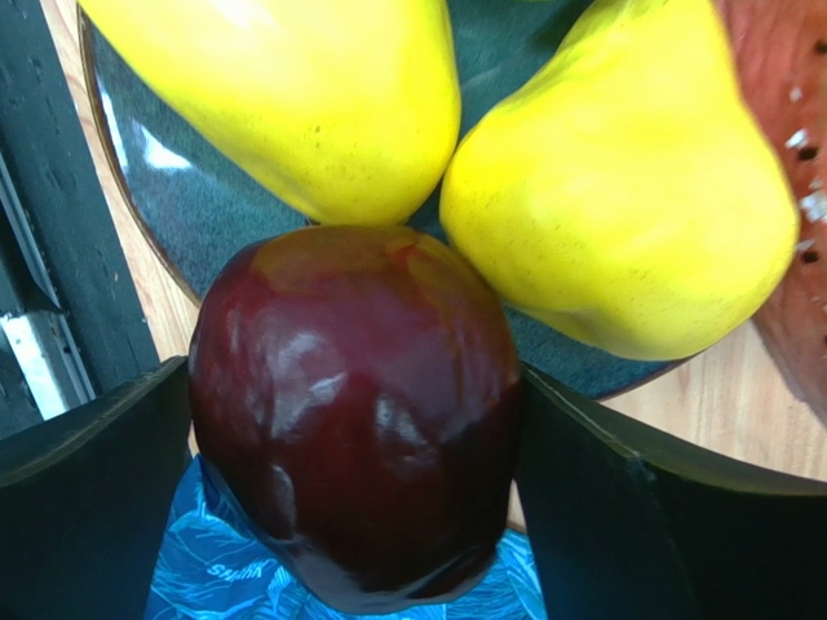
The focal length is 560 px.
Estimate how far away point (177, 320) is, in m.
0.193
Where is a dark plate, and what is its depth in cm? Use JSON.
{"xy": [193, 208], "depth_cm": 15.7}
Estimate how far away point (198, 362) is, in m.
0.118
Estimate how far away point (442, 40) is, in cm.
11.9
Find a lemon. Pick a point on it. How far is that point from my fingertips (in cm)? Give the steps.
Where the fingertips would meet: at (344, 372), depth ≈ 14.9 cm
Lemon: at (618, 208), depth ≈ 10.4 cm
Ahead = object depth - fingertip depth = 10.4 - 14.9 = -4.5 cm
Right of the fingertips ≈ 5.1 cm
Down from the fingertips ≈ -3.6 cm
Distance = √(ahead² + right² + down²) = √((-4.5)² + 5.1² + (-3.6)²) = 7.7 cm
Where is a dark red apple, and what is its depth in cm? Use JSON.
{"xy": [358, 402], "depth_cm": 10.3}
